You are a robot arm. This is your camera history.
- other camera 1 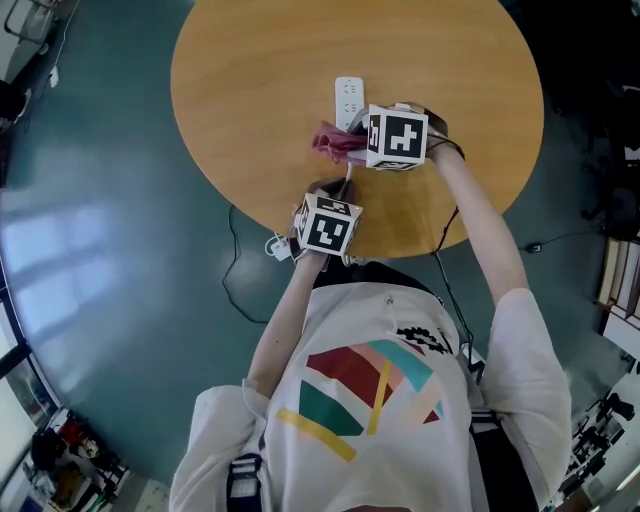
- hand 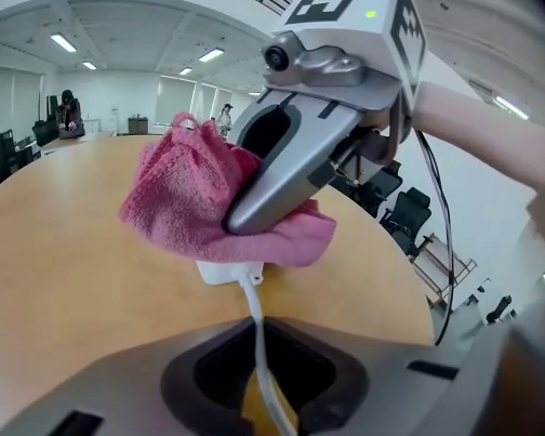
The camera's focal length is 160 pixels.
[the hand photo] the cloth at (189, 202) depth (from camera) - 9.3 centimeters
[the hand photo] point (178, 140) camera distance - 7.1 centimeters
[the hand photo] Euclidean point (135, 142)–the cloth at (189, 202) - 55.7 centimeters
